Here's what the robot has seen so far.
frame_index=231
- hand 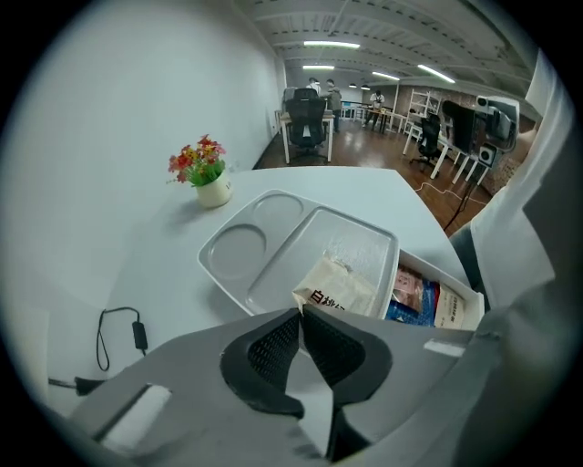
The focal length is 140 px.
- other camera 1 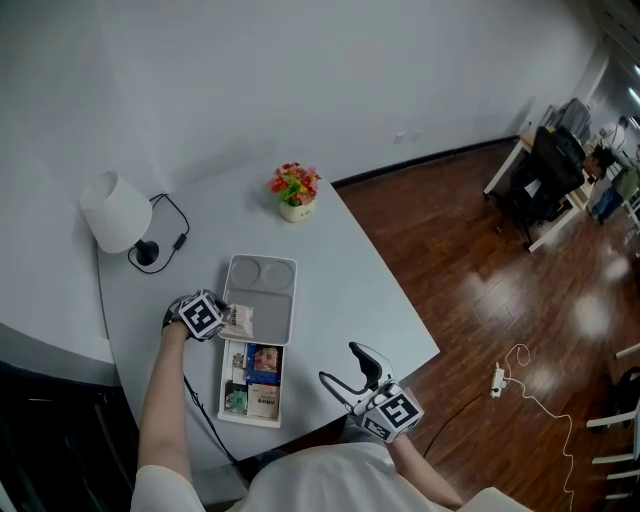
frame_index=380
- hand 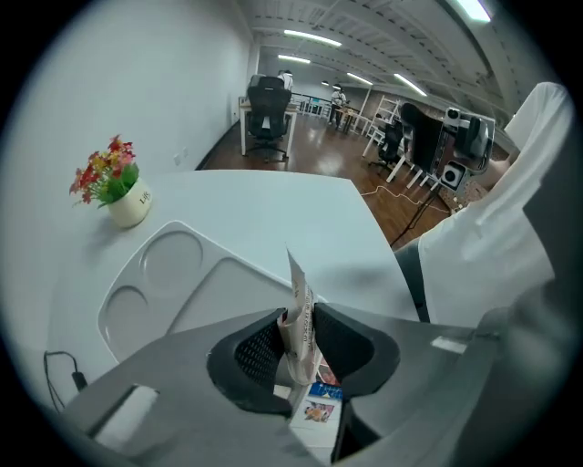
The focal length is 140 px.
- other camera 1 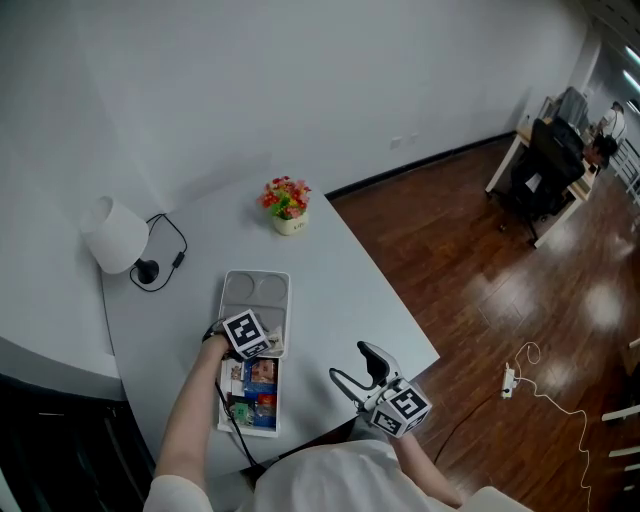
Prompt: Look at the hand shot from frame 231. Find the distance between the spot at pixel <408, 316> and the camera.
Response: Approximately 5.5 inches

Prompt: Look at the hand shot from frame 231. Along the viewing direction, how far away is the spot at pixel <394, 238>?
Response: Approximately 7.1 inches

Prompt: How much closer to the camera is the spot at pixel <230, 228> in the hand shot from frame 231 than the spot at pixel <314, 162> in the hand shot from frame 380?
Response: 70.8 inches

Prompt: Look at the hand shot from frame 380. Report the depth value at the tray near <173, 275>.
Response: Approximately 4.8 inches

